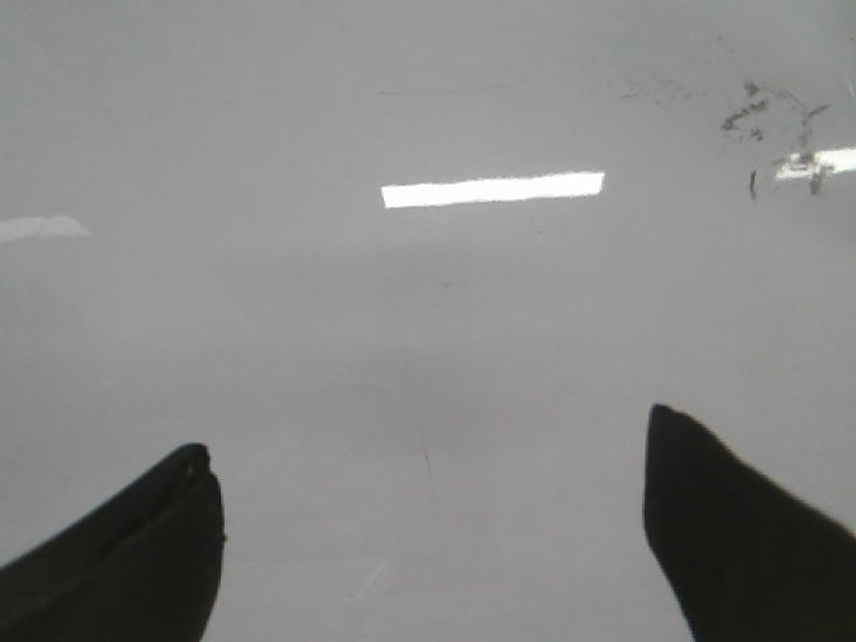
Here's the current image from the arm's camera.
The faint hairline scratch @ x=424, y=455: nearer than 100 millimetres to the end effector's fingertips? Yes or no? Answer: no
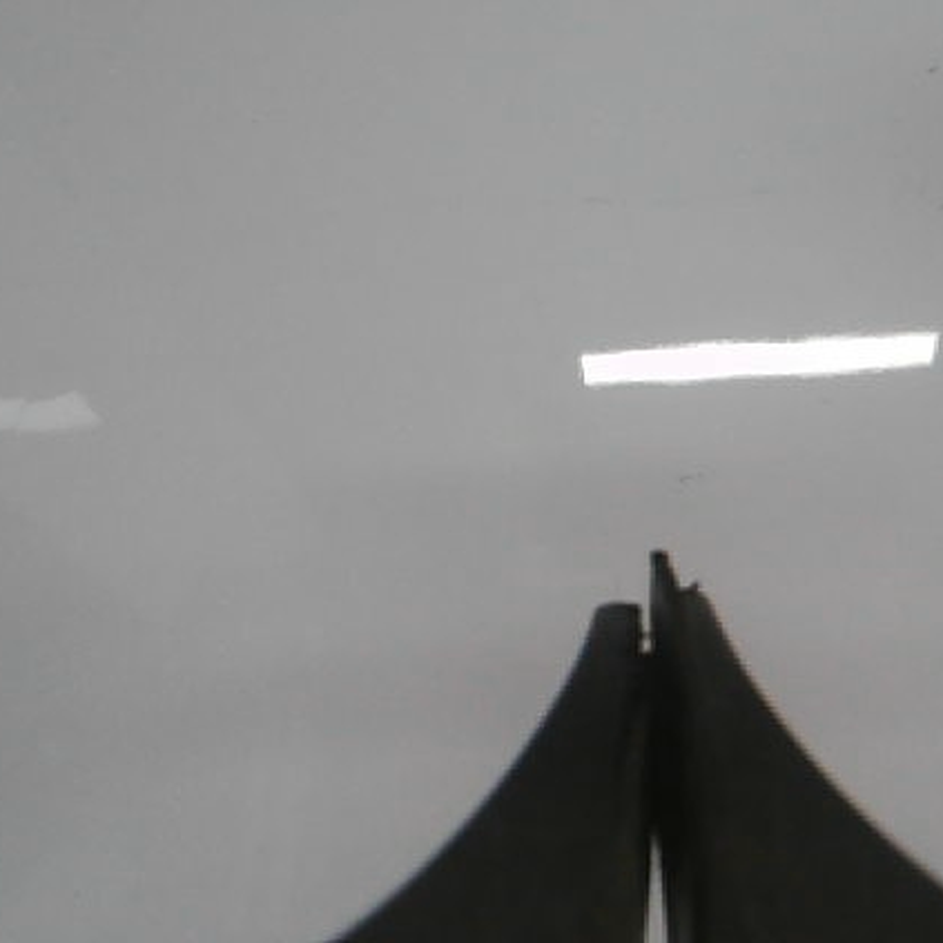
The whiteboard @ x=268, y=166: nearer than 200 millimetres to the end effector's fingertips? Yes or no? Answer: no
